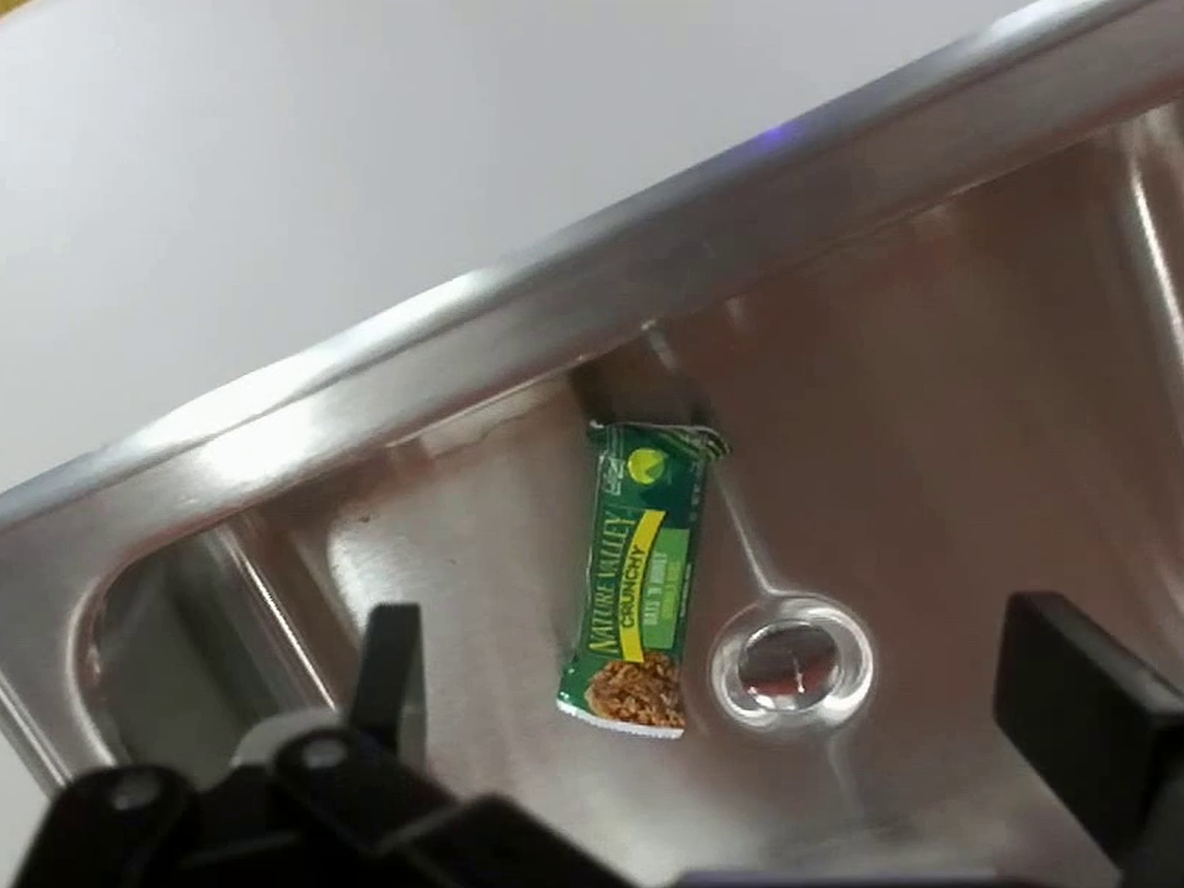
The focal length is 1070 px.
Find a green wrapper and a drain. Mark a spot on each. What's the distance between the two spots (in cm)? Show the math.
Green wrapper: pixel (620, 685), depth ≈ 44.3 cm
Drain: pixel (789, 666), depth ≈ 45.2 cm
Difference across the image ≈ 7.2 cm
Depth difference = 45.2 - 44.3 = 0.9 cm
Distance = √(difference across the image² + depth difference²) = √(7.2² + 0.9²) = 7.3 cm
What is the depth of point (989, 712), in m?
0.45
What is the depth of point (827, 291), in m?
0.40
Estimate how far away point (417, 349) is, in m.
0.30
